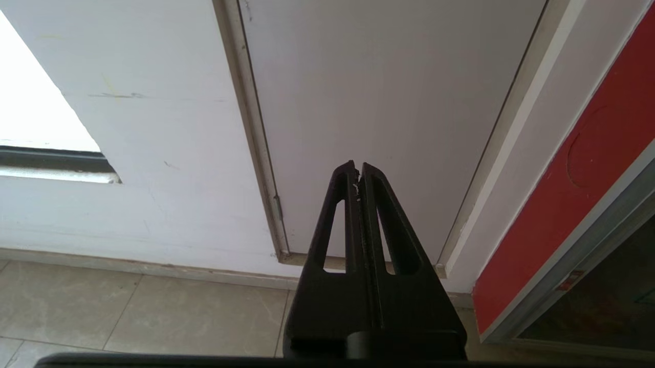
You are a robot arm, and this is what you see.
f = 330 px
From the lens, point 225,136 is about 74.0 centimeters away.
The distance from the camera to point 506,77 is 59.6 centimeters.
Point 97,258 appears at a camera distance of 127.6 centimeters.
